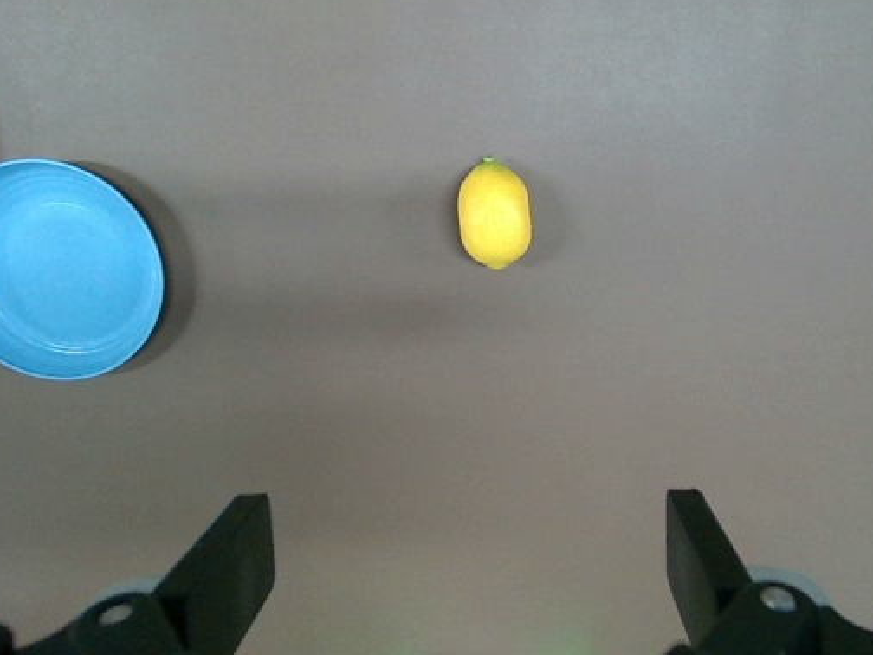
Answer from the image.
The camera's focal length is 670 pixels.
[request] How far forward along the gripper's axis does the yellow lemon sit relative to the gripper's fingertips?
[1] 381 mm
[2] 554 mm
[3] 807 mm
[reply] 1
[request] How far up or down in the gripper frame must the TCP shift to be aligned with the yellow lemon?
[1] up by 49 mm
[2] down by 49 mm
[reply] 1
